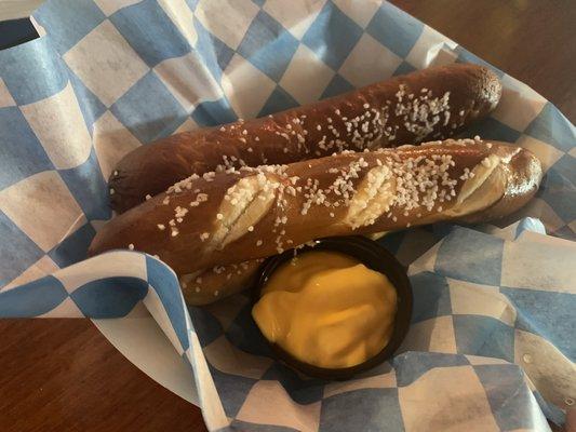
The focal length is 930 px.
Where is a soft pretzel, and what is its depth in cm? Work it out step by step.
Location: (322, 201)
Opposite edges: (92, 243), (539, 165)
Apparent size = sqrt((539 - 92)**2 + (243 - 165)**2) = 454 px
Physical size ~ 18.0 cm
Depth = focal length * physical size / apparent size = 930 * 18.0 / 454 = 36.9 cm
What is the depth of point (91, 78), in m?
0.382
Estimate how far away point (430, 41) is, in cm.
42.8
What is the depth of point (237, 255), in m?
0.364
